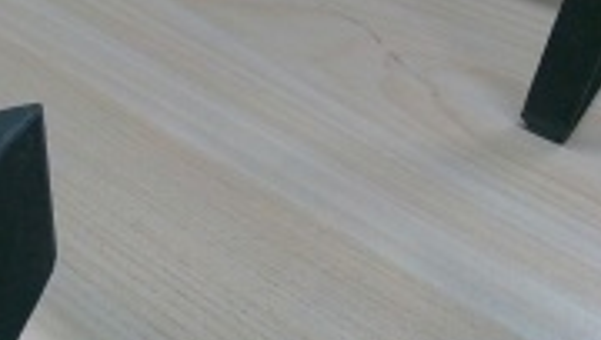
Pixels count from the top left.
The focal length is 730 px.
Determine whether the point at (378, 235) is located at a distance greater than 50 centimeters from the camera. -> No.
